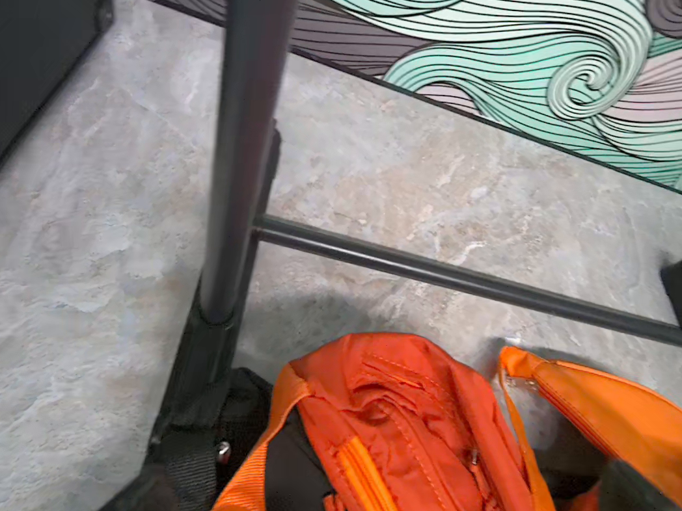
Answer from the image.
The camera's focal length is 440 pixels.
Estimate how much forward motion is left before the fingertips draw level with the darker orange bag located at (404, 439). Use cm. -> About 13.3 centimetres along the axis.
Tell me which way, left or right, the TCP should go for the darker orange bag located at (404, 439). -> Looks like right.
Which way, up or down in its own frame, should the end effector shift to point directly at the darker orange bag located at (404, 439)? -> Go down.
